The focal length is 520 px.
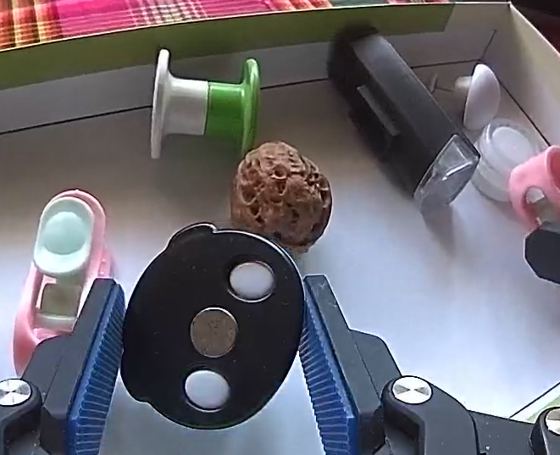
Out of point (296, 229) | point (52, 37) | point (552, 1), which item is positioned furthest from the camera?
point (552, 1)

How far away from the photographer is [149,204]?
0.156 metres

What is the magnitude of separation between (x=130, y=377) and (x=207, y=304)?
0.97 inches

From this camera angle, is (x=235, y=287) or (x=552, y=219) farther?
(x=552, y=219)

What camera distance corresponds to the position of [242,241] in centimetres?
11.8

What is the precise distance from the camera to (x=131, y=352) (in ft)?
0.372

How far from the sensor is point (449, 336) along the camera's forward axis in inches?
6.04

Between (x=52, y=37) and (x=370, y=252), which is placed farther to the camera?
(x=52, y=37)

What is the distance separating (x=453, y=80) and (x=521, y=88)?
0.034 metres

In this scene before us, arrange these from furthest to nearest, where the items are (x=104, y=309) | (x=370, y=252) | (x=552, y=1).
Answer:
(x=552, y=1) → (x=370, y=252) → (x=104, y=309)

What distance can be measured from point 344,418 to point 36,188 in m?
0.118

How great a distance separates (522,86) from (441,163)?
0.314 ft

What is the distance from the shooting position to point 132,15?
0.205 m

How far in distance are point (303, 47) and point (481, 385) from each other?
130 millimetres

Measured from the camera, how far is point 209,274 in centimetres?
11.6

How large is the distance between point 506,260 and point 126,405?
13.2 centimetres

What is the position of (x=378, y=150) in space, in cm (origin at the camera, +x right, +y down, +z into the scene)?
(3.4, -2.6, 17.8)

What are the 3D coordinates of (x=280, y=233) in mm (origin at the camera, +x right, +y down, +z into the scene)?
(0, 2, 139)

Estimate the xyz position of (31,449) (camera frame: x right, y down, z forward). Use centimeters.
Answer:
(-3.8, 3.7, 7.1)

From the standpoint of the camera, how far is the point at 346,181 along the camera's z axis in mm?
176

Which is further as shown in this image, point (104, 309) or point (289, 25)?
point (289, 25)

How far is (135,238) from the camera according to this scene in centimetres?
14.8

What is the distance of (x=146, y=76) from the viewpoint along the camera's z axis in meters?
0.163
